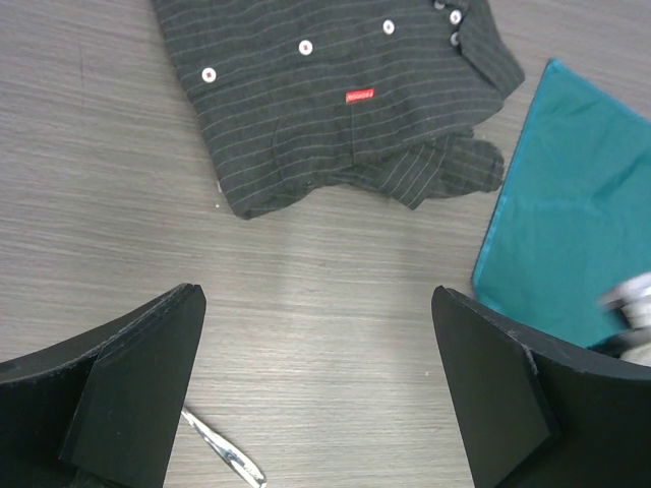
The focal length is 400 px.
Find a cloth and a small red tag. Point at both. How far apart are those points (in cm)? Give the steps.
Cloth: pixel (270, 70), depth ≈ 33.7 cm
Small red tag: pixel (367, 94), depth ≈ 34.1 cm
Gap across the image ≈ 8.5 cm
Depth gap = 34.1 − 33.7 = 0.4 cm
Total distance = √(gap across the image² + depth gap²) = √(8.5² + 0.4²) = 8.5 cm
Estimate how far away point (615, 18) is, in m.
0.512
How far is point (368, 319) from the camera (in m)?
0.394
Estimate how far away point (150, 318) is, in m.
0.107
